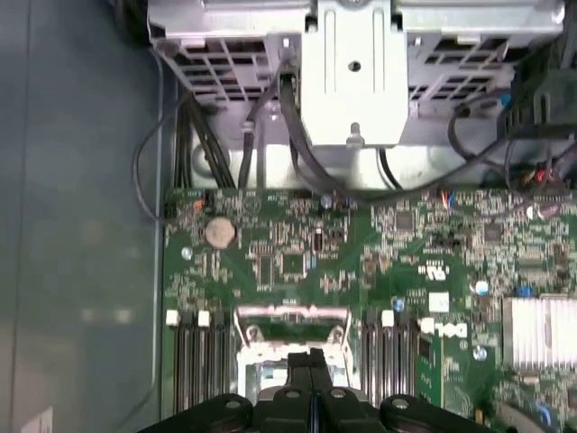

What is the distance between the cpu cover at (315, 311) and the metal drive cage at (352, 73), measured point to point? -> Approximately 5.8 inches
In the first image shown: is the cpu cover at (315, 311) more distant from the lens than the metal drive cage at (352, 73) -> Yes
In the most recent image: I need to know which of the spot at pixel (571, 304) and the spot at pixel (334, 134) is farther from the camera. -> The spot at pixel (571, 304)
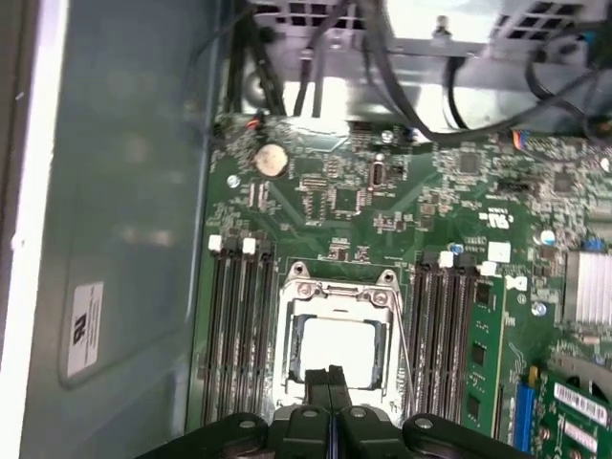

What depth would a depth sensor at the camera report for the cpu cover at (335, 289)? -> Approximately 9.0 inches
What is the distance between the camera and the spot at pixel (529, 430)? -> Approximately 8.6 inches
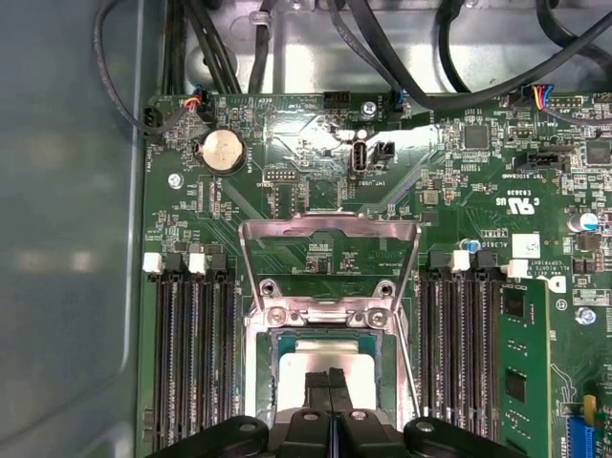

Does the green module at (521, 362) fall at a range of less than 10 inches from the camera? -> Yes
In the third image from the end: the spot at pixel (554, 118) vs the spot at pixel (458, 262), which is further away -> The spot at pixel (458, 262)
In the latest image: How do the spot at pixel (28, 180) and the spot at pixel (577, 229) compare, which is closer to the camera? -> The spot at pixel (28, 180)
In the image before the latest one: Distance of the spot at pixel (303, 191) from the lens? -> Approximately 9.4 inches
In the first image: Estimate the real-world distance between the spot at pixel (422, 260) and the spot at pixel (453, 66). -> Approximately 4.7 inches
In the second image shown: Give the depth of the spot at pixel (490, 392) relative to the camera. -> Approximately 7.9 inches
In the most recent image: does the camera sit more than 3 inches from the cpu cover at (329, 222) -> Yes
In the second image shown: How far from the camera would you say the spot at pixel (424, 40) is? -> Approximately 6.2 inches
